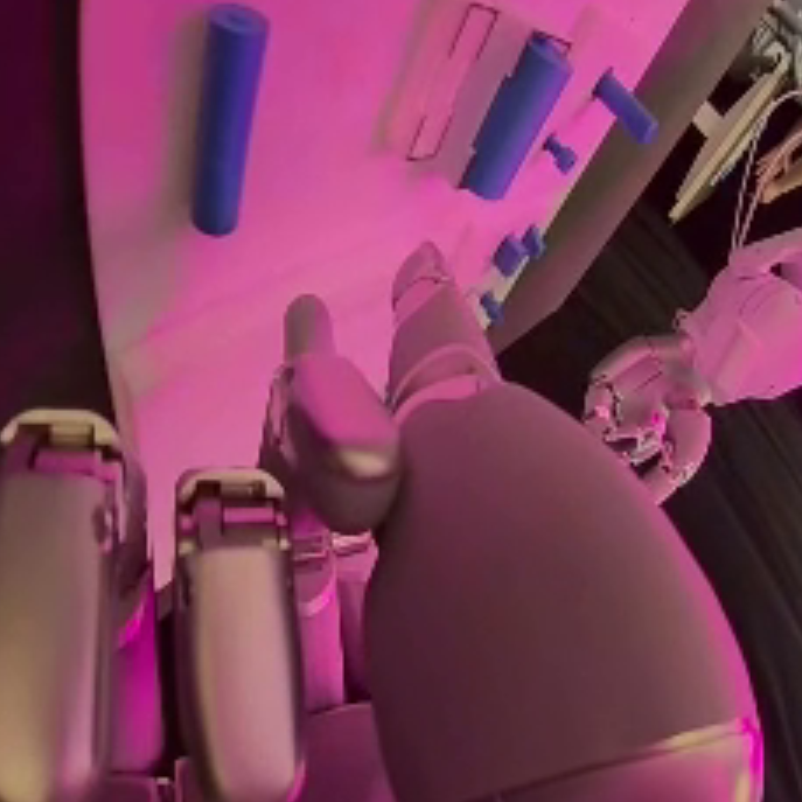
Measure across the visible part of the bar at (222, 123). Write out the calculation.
True size: about 5.0 cm
Opposite edges: (204, 234), (242, 6)
Size in the image = sqrt((242 - 204)^2 + (234 - 6)^2) = 231 px
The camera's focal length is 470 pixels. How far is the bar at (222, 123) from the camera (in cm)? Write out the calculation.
Distance = focal length * true size / size in the image = 470 * 5.0 / 231 = 10.2 cm
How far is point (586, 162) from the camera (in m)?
0.364
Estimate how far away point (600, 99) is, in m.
0.255
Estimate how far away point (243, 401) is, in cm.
21.9
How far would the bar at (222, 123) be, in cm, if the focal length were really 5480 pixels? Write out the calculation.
Distance = focal length * true size / size in the image = 5480 * 5.0 / 231 = 118.6 cm
